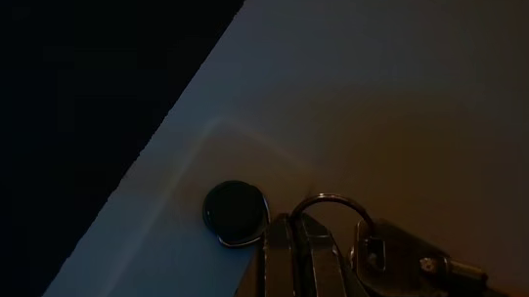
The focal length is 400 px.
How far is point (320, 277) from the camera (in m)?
0.080
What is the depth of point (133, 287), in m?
0.114
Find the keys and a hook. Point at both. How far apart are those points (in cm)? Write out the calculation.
Keys: pixel (418, 276), depth ≈ 10.7 cm
Hook: pixel (236, 210), depth ≈ 12.0 cm
Difference in the image plane ≈ 5.3 cm
Depth difference = 12.0 - 10.7 = 1.3 cm
Straight-line distance = sqrt(difference in the image plane^2 + depth difference^2) = sqrt(5.3^2 + 1.3^2) = 5.5 cm
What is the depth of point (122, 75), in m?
0.140
